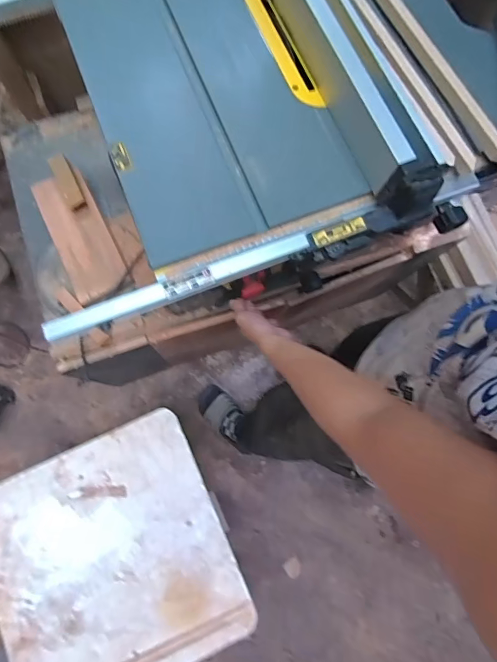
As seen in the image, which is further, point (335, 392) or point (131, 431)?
point (131, 431)

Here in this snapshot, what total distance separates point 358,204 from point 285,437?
47.1 cm

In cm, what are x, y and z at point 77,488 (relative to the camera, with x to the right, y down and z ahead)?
(-40.2, 36.2, 90.2)

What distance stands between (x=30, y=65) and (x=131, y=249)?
73.3 cm

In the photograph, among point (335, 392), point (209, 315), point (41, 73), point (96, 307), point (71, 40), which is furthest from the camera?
point (41, 73)

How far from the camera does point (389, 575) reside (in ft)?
4.56

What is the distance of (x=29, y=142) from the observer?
2.814ft

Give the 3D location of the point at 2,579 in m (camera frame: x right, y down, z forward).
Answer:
(-0.552, 0.550, 0.868)

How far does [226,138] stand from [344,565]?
137.0 centimetres

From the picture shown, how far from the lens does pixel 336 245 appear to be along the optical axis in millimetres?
568

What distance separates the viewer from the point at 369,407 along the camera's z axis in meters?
0.41

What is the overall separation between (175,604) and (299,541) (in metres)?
0.58

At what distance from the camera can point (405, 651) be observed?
1361mm

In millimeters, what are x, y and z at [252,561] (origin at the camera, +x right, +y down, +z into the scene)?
(6, 737, 1308)

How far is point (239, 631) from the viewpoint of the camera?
881 millimetres

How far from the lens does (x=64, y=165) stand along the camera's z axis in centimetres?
82.0

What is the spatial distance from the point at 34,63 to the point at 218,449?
134.1cm

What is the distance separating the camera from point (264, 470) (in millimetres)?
1378

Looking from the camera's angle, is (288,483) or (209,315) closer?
(209,315)

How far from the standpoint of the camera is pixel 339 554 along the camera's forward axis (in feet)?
4.50

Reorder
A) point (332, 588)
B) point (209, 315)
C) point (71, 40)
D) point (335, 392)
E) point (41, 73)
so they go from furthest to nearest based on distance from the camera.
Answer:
point (332, 588) → point (41, 73) → point (209, 315) → point (71, 40) → point (335, 392)

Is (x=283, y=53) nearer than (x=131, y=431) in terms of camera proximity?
Yes

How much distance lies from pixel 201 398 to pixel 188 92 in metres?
1.00
